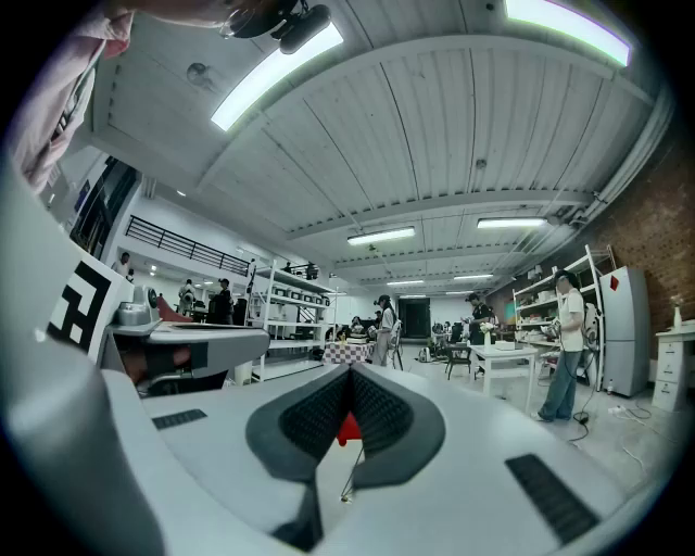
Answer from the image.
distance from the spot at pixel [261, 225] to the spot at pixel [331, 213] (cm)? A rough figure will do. ~155cm
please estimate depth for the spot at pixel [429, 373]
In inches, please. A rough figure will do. ~131in
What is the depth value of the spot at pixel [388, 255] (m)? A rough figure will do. ~4.44m
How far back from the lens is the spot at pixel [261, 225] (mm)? ~3091mm
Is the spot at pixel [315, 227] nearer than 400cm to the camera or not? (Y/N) Y
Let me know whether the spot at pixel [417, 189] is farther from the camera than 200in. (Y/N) N
